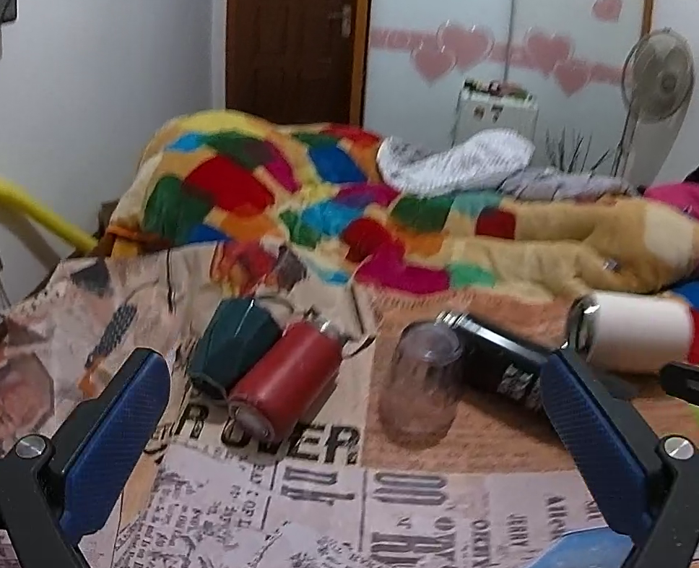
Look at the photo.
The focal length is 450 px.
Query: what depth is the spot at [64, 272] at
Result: ~70.4 centimeters
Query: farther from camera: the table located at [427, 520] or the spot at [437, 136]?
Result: The spot at [437, 136]
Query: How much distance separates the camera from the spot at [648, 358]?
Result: ~39.5 centimeters
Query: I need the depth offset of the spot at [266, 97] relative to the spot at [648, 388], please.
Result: ~234.3 centimeters
